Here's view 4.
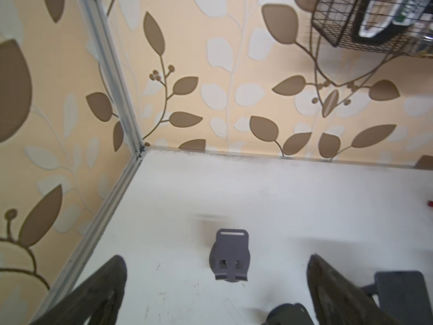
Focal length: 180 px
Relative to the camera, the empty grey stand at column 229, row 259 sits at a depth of 324 millimetres.
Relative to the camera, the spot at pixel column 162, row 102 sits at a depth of 553 millimetres.
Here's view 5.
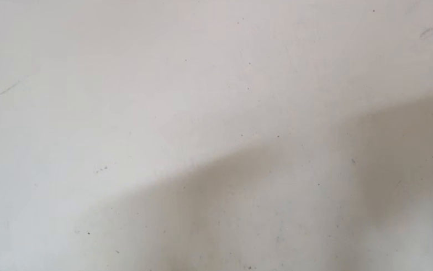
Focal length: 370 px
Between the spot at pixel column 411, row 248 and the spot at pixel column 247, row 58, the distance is 172 millimetres.
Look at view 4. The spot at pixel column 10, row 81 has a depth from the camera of 280 millimetres.
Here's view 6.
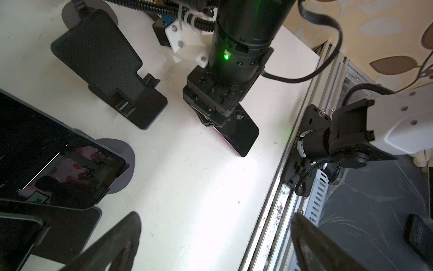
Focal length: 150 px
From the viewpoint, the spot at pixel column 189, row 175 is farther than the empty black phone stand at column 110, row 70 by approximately 89 millimetres.
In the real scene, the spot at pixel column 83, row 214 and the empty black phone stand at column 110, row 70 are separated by 197 millimetres, point to point.
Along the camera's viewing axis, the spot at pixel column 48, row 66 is 249 millimetres out.
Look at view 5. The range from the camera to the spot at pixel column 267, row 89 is 277 millimetres.
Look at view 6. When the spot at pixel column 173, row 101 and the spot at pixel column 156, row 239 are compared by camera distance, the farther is the spot at pixel column 173, row 101.
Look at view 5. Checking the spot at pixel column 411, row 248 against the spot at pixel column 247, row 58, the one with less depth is the spot at pixel column 411, row 248.
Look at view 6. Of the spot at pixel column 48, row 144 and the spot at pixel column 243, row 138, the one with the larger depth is the spot at pixel column 243, row 138.
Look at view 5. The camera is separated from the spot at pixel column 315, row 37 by 275 millimetres.
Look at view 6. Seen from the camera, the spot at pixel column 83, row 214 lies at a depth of 221 millimetres.
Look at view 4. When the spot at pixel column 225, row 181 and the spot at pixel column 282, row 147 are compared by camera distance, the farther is the spot at pixel column 282, row 147.
